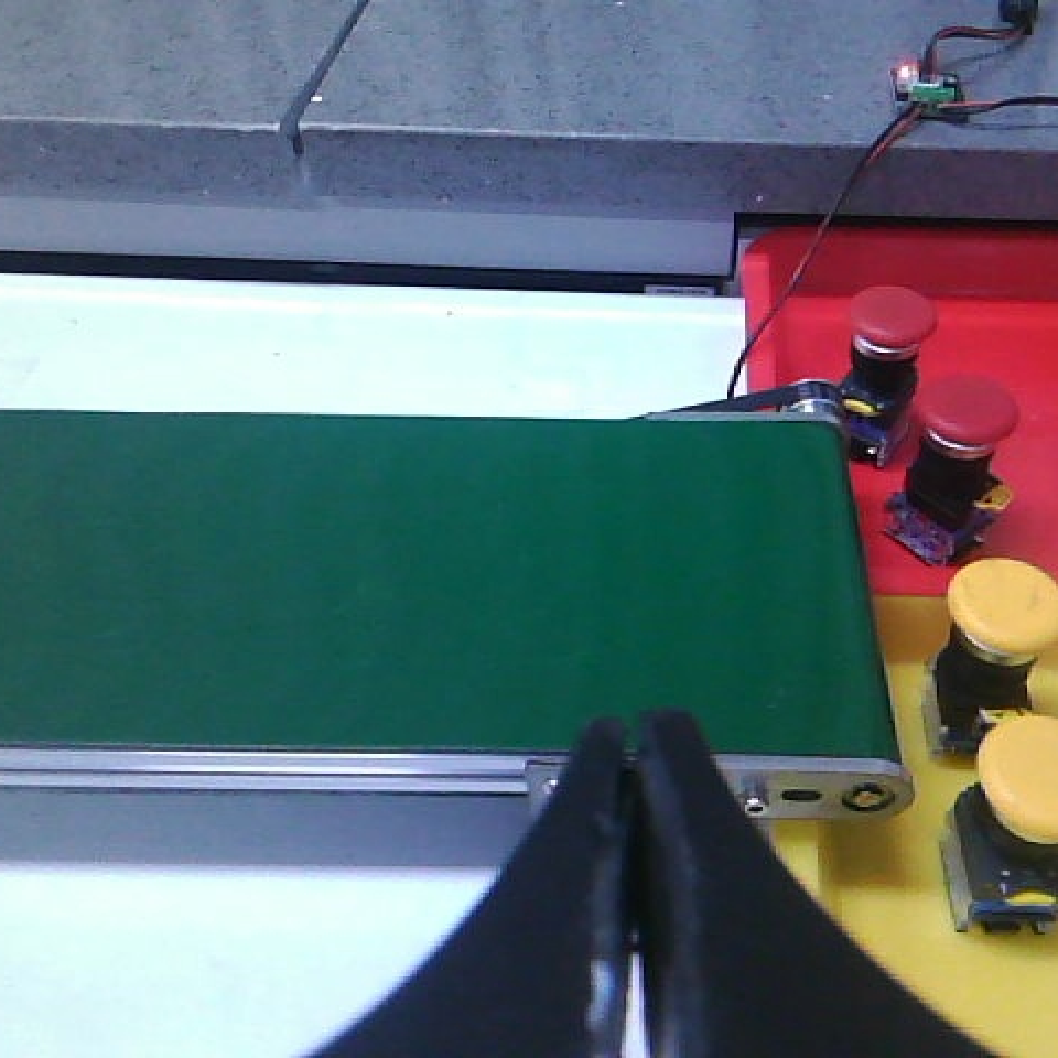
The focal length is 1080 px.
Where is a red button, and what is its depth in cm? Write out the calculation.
Position in the image: (891, 318)
Opposite edges: (851, 317), (935, 317)
Apparent size = 935 − 851 = 84 px
Real size ≈ 3.4 cm
Distance = focal length × real size / apparent size = 1080 × 3.4 / 84 = 43.7 cm
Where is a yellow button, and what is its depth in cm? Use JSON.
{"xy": [1043, 772], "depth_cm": 30.4}
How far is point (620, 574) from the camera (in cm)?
36.7
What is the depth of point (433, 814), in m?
0.384
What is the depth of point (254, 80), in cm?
56.7
